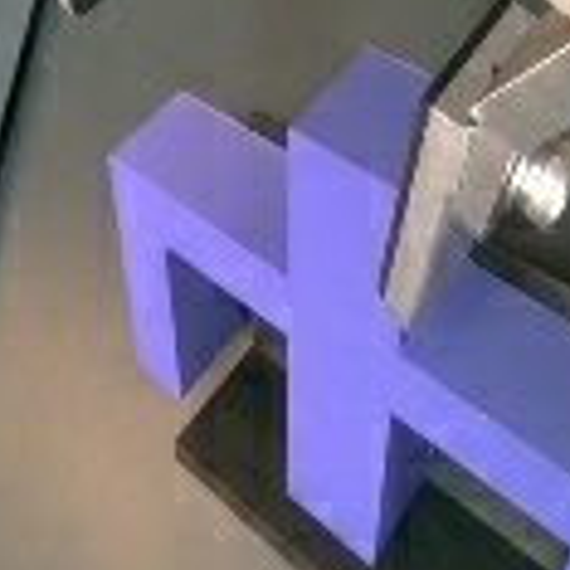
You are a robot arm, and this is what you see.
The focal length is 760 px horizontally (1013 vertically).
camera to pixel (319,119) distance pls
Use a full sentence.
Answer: Measured from the camera, pixel (319,119) is 162 mm away.
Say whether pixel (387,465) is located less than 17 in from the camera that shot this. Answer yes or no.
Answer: Yes
